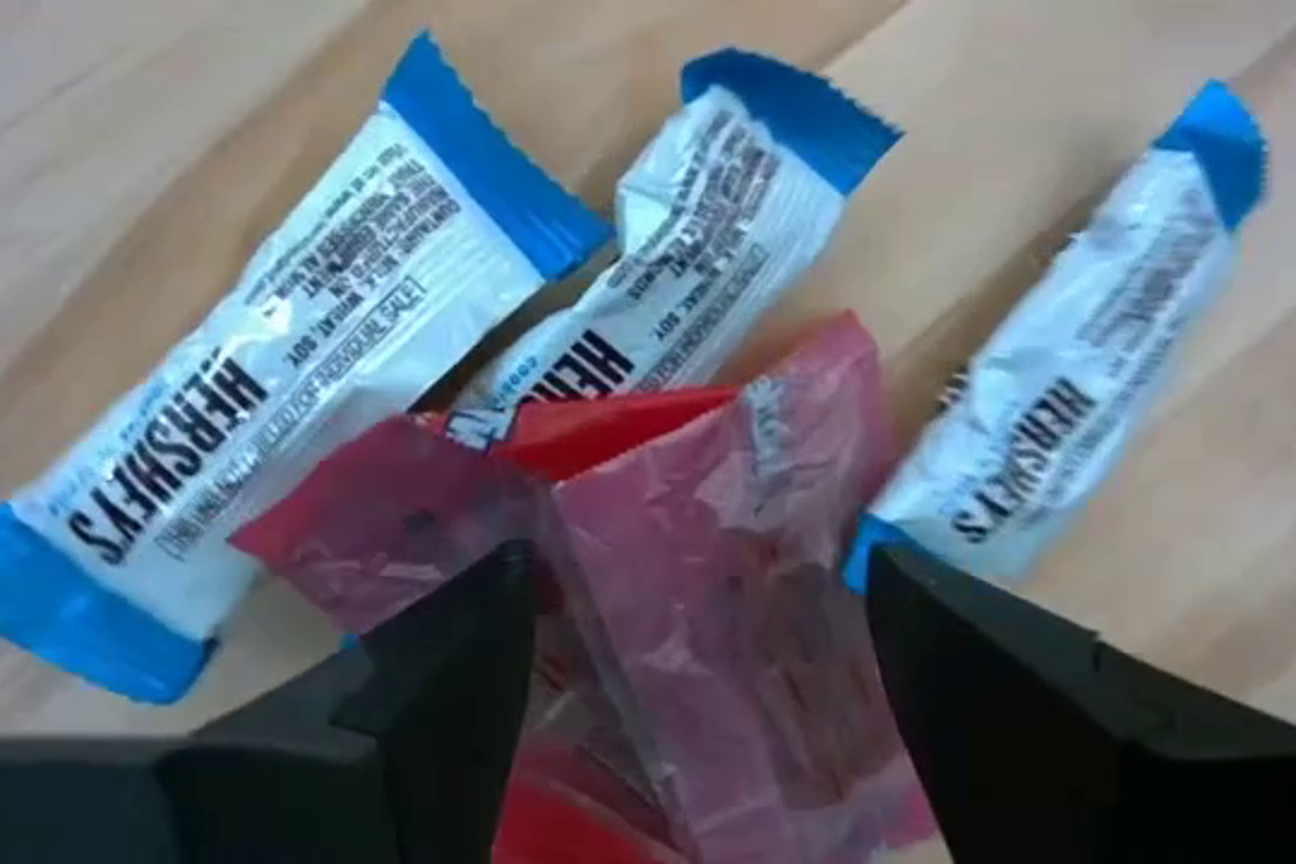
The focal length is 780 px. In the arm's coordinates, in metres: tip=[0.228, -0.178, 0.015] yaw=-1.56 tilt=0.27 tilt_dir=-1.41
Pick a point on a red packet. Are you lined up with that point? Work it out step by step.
Red packet: at (699, 565)
Going straight down, the gripper lands at: (705, 575)
Error right in the image ≈ -0.003 m
Error up in the image ≈ 0.004 m
Image right, in the arm's axes = (cos(yaw), sin(yaw)) = (cos(-1.56), sin(-1.56)) = (0.011, -1.000)
Image up, in the arm's axes = (-sin(yaw), cos(yaw)) = (1.000, 0.011)
Move = error right · image right + error up · image up = -0.003 · (0.011, -1.000) + 0.004 · (1.000, 0.011) = (0.004, 0.003) m
Goal = tip + move = (0.228, -0.178) + (0.004, 0.003) = (0.232, -0.175) m
Length of the move = √(0.004² + 0.003²) = 0.005 m
Lined up (within 0.02 m)? 0.005 < 0.02, so yes
